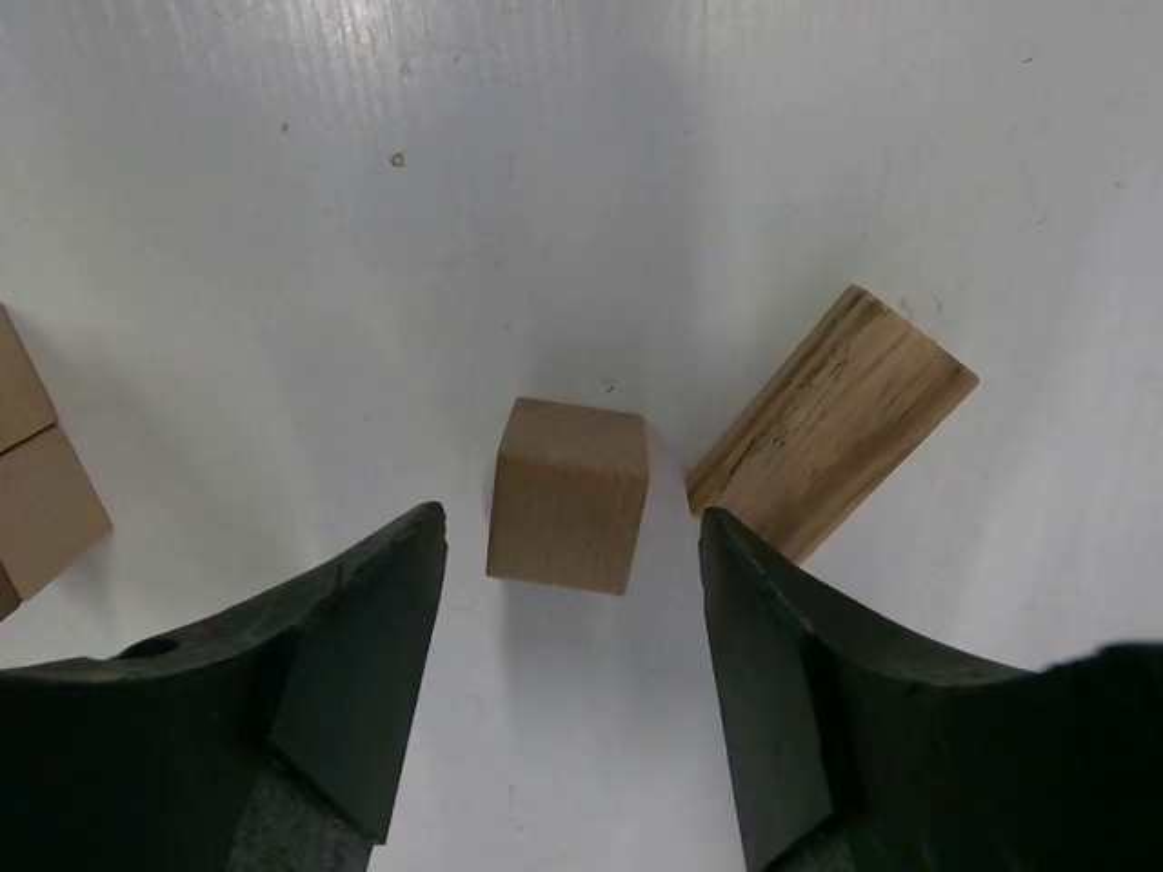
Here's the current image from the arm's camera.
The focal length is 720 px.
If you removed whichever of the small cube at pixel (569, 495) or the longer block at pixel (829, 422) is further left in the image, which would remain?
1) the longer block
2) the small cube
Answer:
1
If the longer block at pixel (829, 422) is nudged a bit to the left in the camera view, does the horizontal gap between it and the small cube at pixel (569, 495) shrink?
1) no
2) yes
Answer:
2
